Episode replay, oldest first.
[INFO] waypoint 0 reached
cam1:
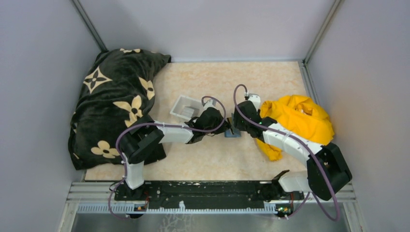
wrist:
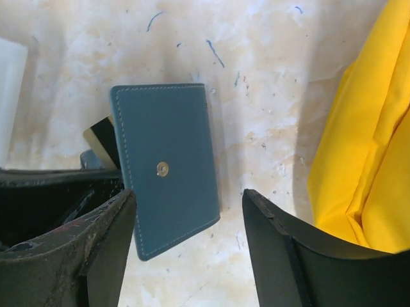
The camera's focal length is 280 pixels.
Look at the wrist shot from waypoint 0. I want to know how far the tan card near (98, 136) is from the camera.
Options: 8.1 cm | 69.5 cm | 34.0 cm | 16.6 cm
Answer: 16.6 cm
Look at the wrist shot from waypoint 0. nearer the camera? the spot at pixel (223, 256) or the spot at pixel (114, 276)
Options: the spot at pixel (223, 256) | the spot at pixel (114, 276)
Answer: the spot at pixel (114, 276)
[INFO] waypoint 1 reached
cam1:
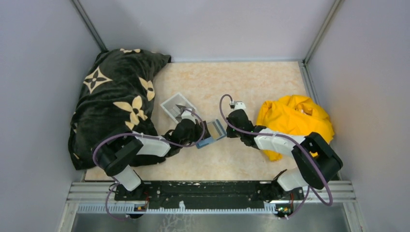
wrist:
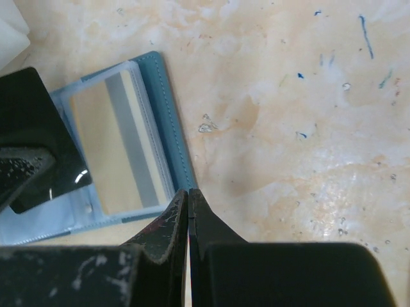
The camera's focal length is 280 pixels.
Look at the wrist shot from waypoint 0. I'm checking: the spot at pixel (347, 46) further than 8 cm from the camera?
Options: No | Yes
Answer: Yes
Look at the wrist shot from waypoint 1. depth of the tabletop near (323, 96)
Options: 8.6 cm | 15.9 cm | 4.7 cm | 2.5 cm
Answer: 15.9 cm
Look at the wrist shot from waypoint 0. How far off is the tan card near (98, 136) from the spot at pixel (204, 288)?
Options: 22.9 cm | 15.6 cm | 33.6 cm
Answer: 15.6 cm
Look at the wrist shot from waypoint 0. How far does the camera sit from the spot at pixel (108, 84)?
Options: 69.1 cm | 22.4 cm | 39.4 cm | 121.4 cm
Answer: 22.4 cm
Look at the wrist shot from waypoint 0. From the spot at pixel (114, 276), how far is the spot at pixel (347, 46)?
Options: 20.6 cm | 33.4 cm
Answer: 20.6 cm
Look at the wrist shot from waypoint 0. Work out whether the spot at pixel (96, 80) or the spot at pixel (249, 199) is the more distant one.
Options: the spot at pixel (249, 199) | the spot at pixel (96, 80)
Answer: the spot at pixel (96, 80)
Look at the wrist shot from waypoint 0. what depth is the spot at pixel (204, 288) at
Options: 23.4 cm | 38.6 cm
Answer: 23.4 cm
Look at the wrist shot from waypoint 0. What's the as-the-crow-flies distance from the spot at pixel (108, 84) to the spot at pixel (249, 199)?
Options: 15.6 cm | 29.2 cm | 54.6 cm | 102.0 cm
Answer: 15.6 cm
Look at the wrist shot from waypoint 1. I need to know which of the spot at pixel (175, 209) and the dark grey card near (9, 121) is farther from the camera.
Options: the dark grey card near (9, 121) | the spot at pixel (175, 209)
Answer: the dark grey card near (9, 121)
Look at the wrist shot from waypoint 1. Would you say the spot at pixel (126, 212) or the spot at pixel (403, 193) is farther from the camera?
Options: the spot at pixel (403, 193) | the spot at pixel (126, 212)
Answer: the spot at pixel (126, 212)
